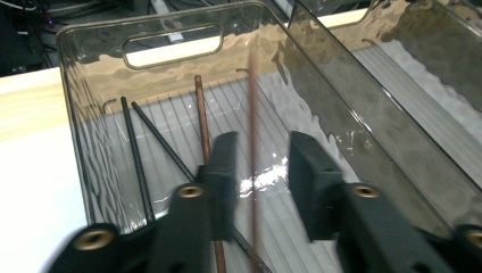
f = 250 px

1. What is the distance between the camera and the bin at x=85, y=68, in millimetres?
189mm
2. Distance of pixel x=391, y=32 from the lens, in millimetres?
306mm
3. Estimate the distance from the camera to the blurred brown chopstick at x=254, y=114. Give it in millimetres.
234mm
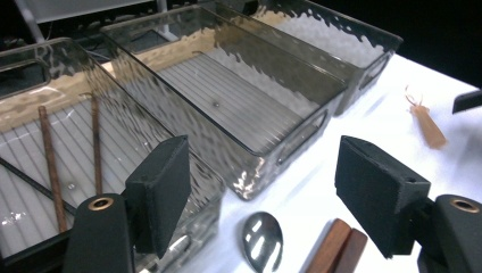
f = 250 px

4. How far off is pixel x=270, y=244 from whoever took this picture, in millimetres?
208mm
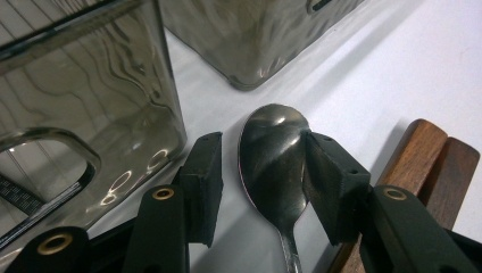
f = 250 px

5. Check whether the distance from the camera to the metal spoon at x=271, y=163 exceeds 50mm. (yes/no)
yes
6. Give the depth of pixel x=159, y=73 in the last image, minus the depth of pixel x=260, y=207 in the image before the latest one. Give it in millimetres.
-174mm
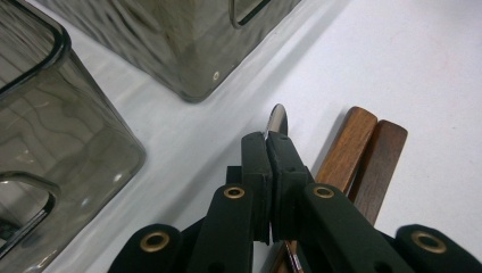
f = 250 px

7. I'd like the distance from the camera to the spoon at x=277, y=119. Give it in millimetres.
124mm
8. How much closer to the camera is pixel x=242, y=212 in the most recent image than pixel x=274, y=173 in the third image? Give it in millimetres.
27mm
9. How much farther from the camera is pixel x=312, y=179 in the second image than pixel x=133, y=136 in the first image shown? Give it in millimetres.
66mm
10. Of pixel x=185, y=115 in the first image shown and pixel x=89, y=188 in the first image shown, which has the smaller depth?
pixel x=89, y=188 in the first image shown
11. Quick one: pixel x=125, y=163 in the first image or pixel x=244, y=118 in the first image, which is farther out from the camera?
pixel x=244, y=118 in the first image
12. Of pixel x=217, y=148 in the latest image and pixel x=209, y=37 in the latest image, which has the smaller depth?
pixel x=209, y=37 in the latest image
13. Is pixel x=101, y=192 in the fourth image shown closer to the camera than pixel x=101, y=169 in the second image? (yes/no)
yes
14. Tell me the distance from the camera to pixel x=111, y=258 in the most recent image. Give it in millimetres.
109mm
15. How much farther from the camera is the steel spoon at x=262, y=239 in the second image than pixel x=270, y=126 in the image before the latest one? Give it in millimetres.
117mm
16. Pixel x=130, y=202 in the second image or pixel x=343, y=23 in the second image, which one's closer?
pixel x=130, y=202 in the second image
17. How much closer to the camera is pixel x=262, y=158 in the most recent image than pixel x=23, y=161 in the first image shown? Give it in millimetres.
99mm
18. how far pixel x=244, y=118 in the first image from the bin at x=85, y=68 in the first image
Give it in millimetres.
135mm
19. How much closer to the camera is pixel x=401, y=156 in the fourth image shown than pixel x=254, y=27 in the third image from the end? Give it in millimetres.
232mm
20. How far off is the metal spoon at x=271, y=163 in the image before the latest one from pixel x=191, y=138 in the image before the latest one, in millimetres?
45mm
